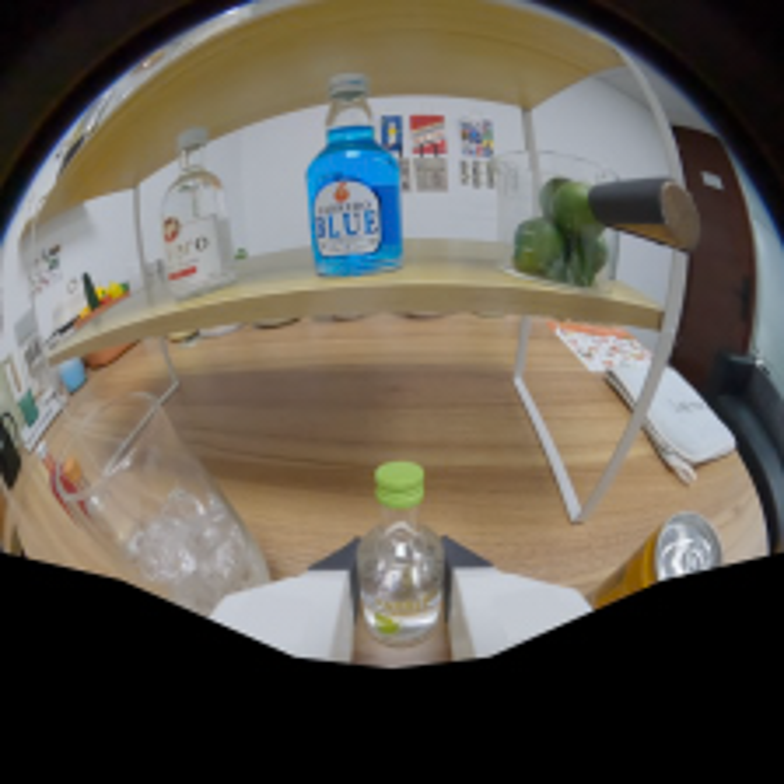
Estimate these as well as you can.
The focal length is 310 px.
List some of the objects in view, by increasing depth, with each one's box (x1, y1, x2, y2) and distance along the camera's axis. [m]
1. green lime: [553, 182, 602, 234]; 0.083 m
2. green lime: [539, 178, 567, 220]; 0.085 m
3. clear glass container: [494, 150, 620, 290]; 0.093 m
4. clear glass bottle: [308, 74, 402, 276]; 0.096 m
5. green lime: [514, 217, 564, 276]; 0.098 m
6. clear glass bottle: [161, 126, 234, 298]; 0.100 m
7. wooden shelf: [49, 238, 662, 364]; 0.112 m
8. orange patterned paper: [550, 322, 651, 371]; 0.417 m

